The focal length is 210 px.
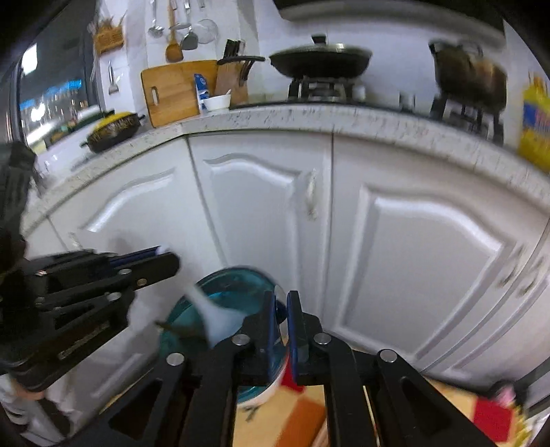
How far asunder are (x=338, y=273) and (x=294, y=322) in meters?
0.443

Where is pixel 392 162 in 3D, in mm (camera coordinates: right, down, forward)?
(183, -129, 283)

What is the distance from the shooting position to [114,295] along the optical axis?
0.272ft

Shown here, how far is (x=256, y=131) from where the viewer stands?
0.396 metres

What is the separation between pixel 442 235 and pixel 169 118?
0.967 m

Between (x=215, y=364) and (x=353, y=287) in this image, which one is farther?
(x=353, y=287)

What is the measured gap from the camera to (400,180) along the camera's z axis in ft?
0.953

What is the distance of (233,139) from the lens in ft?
1.473

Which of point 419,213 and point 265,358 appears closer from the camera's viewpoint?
point 265,358

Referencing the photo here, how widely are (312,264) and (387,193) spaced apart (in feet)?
0.931

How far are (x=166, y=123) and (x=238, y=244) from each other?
589 mm

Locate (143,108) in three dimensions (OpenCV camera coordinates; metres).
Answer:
(-0.632, -0.640, 0.695)

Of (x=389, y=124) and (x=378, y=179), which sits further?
(x=378, y=179)

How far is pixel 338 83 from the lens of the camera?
0.465m

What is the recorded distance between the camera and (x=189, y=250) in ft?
2.338

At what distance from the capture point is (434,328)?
40.1 cm

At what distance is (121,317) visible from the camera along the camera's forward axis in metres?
0.078
